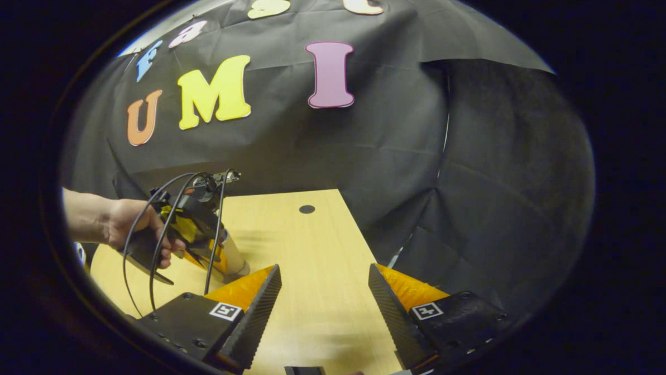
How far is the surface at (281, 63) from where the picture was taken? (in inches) 17.5
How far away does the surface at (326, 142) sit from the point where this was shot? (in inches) 24.5
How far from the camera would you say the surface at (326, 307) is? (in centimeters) 27.4
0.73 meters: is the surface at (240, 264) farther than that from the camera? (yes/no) No.
